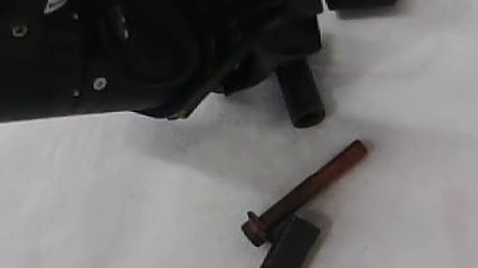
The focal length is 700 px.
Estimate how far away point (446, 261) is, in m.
0.307
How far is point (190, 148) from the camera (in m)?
0.370
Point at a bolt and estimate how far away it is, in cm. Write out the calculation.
Pixel: (257, 229)
Edge pixels: (247, 237), (358, 140)
Size in the image = √((358 − 247)² + (237 − 140)²) = 147 px
True size ≈ 6.9 cm
Depth = focal length × true size ÷ size in the image = 700 × 6.9 ÷ 147 = 32.9 cm
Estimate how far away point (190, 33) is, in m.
0.270
